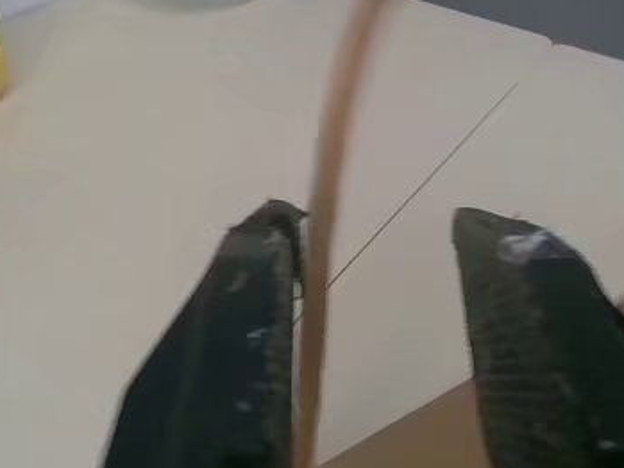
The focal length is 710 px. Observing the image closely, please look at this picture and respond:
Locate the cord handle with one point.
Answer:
(319,240)

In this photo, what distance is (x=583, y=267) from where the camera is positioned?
0.077 meters

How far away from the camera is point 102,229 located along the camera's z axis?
40.9 cm

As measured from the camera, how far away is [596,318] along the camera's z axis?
7.0 centimetres

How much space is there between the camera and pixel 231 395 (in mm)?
64

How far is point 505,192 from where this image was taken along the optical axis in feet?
1.441

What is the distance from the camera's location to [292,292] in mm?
80

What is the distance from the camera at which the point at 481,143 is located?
1.568 ft
